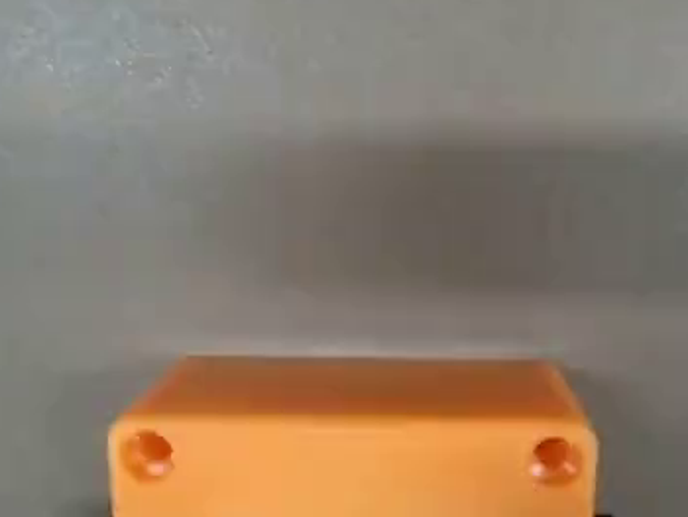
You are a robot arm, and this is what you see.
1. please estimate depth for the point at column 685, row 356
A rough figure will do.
About 6 inches
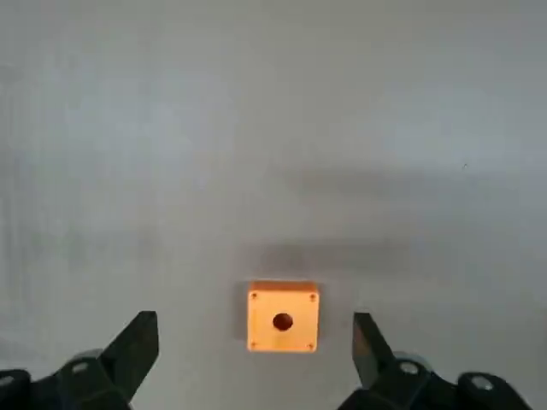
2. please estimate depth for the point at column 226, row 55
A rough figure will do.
About 14 inches
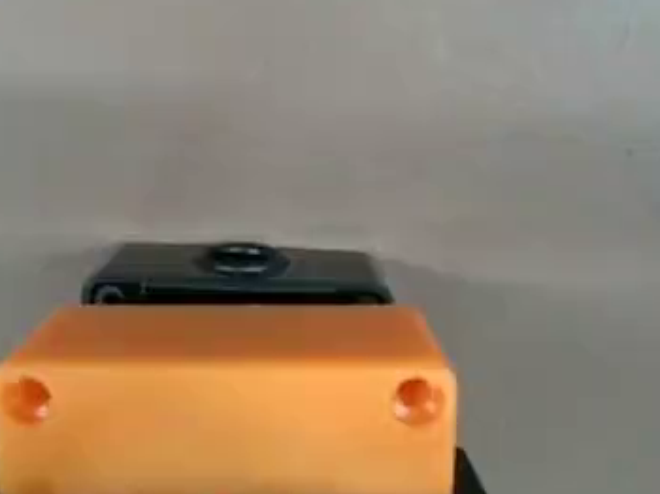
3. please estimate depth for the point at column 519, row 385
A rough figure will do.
About 8 inches
